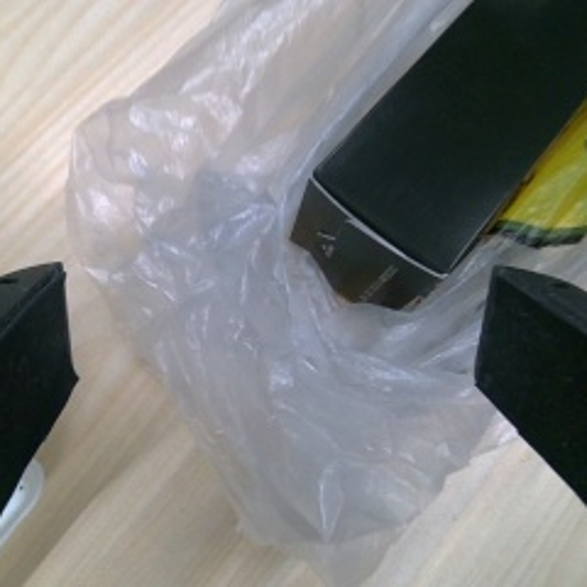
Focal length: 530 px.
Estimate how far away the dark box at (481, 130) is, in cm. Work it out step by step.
Actual size: about 4.7 cm
Edges: (411, 68), (528, 173)
Size in pixels = sqrt((528 - 411)^2 + (173 - 68)^2) = 157 px
Depth = focal length * actual size / size in pixels = 530 * 4.7 / 157 = 15.9 cm
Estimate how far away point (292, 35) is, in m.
0.235
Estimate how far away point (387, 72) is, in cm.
22.4
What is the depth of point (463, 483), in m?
0.183
